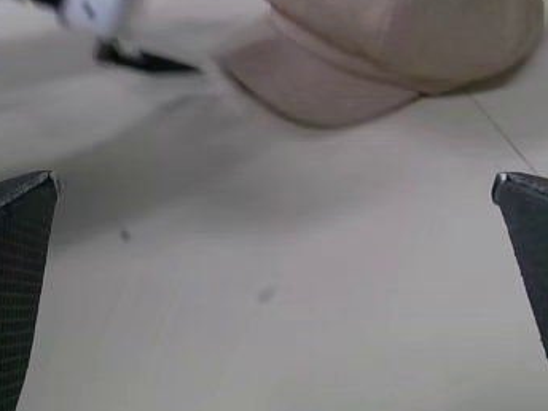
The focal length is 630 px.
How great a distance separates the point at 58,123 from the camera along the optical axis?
1.590ft

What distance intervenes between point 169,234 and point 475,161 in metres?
0.22

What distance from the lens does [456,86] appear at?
1.647 ft

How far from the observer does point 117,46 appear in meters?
0.46

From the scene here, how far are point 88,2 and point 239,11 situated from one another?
22.5cm

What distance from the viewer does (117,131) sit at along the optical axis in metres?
0.48

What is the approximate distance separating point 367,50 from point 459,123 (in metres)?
0.09

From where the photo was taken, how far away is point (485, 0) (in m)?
0.47

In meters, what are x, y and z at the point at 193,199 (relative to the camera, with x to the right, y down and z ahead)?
(-0.055, -0.004, 0.428)

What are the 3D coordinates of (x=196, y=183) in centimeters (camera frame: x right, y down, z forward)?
(-5.5, -1.5, 44.0)

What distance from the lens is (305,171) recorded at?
450 millimetres

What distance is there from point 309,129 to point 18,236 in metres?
0.41

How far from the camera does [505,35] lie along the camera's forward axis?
1.612 feet

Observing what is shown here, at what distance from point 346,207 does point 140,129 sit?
0.561ft

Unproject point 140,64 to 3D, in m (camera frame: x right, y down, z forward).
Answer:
(-0.102, -0.109, 0.470)

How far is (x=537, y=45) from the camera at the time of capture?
554 mm

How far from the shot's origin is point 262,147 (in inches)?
18.40
